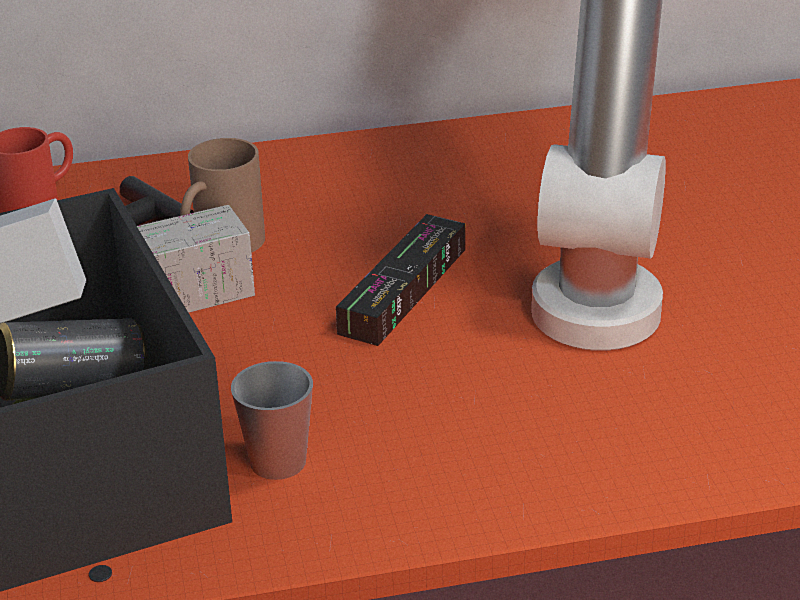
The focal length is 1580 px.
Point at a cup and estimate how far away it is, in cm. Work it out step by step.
Pixel: (277, 427)
Endpoints: (272, 361), (272, 479)
Apparent span = 479 - 361 = 118 px
Real span ≈ 10.2 cm
Depth = focal length · real span / apparent span = 1580 · 10.2 / 118 = 136.6 cm
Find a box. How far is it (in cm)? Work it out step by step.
Pixel: (400, 280)
Endpoints: (381, 261), (421, 297)
Apparent span = √((421 - 381)² + (297 - 261)²) = 54 px
Real span ≈ 5.5 cm
Depth = focal length · real span / apparent span = 1580 · 5.5 / 54 = 160.9 cm
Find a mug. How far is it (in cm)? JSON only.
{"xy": [29, 167], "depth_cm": 172.5}
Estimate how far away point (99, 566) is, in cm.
128.5
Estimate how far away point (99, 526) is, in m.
1.27
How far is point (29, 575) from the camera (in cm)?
126.9
